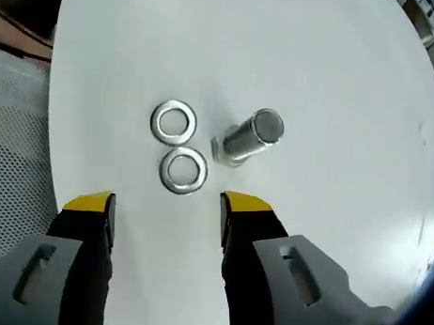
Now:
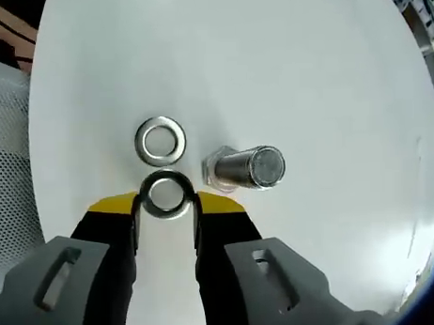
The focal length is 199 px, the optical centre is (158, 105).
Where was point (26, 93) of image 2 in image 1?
[46, 87]
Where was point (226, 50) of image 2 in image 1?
[229, 42]
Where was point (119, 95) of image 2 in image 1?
[134, 84]
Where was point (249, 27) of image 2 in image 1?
[248, 22]
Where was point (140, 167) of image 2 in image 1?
[156, 146]
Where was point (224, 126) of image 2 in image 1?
[230, 108]
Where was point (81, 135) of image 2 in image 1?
[100, 121]
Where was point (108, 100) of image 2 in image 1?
[124, 88]
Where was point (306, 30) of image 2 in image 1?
[302, 23]
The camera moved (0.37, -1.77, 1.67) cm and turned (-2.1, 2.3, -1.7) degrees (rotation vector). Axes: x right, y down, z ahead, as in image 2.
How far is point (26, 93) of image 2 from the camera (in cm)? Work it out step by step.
Match in image 1: (46, 87)
Lens distortion: too large to triangulate
Estimated depth ≈ 16.8 cm
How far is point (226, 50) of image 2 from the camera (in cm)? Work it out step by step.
Match in image 1: (229, 42)
Lens distortion: too large to triangulate
Estimated depth ≈ 16.6 cm
